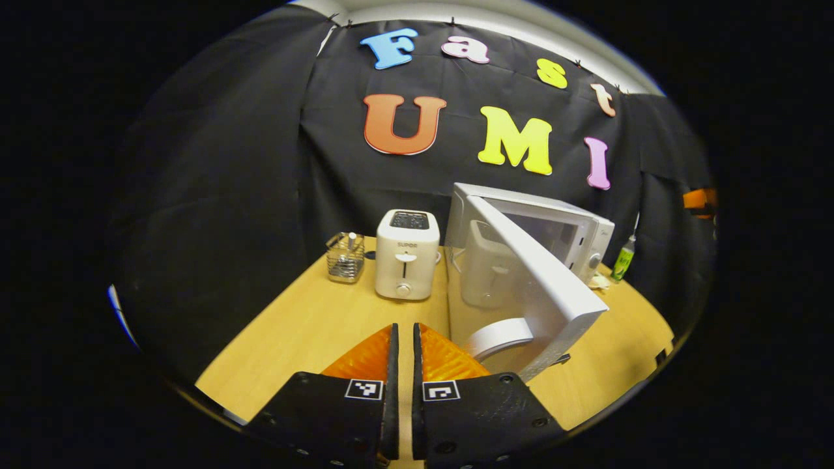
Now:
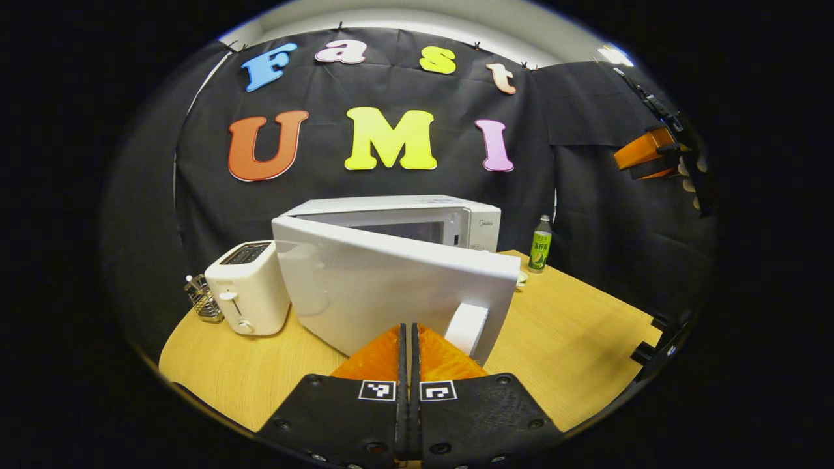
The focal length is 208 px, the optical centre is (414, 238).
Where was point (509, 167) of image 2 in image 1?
[607, 185]
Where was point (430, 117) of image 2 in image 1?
[549, 127]
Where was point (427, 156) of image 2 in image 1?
[545, 162]
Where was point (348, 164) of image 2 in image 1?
[481, 156]
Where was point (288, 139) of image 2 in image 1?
[428, 123]
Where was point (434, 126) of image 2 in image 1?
[551, 136]
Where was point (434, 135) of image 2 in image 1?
[552, 144]
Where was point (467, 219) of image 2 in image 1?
[594, 228]
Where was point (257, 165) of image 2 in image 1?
[396, 140]
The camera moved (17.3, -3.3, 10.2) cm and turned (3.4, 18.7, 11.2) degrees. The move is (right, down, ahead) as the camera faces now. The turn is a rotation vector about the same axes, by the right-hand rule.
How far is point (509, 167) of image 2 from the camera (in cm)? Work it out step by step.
Same point in image 1: (607, 185)
Lens distortion: too large to triangulate
Estimated depth ≈ 82.9 cm
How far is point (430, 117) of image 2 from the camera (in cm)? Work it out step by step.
Same point in image 1: (549, 127)
Lens distortion: too large to triangulate
Estimated depth ≈ 70.8 cm
